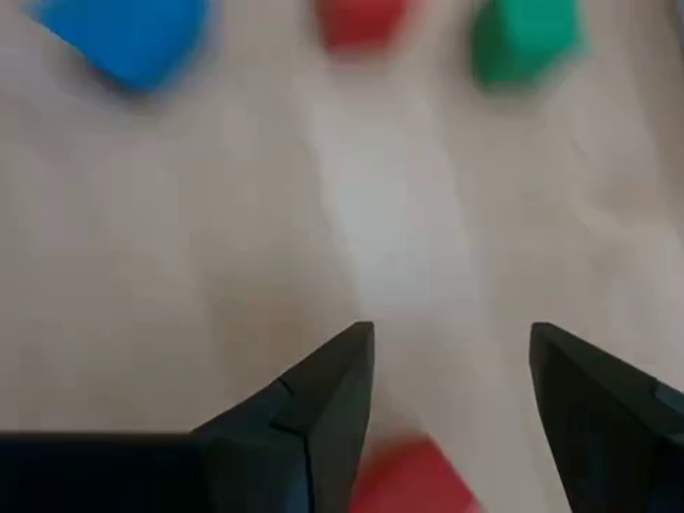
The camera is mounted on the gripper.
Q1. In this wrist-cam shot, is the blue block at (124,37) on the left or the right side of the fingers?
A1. Left

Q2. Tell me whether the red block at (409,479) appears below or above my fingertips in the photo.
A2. Below

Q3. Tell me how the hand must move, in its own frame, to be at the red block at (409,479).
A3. 0.010 meters to the left, 0.055 meters down, 0.011 meters forward

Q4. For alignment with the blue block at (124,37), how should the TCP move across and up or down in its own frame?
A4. 0.090 meters to the left, 0.069 meters up

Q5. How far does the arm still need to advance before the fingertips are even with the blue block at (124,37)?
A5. About 0.046 meters

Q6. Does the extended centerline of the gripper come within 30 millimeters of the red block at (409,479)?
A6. No

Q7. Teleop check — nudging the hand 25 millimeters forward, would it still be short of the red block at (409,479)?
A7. No

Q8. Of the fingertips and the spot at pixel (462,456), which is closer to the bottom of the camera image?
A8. The spot at pixel (462,456)

